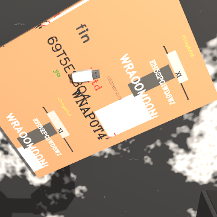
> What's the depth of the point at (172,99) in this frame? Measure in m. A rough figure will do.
Depth: 0.31 metres.
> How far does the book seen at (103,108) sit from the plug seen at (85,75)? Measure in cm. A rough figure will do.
Straight line: 4 centimetres.
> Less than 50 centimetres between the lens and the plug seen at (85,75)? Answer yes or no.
Yes
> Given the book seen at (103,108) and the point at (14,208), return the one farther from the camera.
It would be the point at (14,208).
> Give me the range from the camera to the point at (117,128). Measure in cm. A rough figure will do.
Its depth is about 32 centimetres.
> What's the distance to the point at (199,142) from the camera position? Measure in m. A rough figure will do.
0.35 metres.
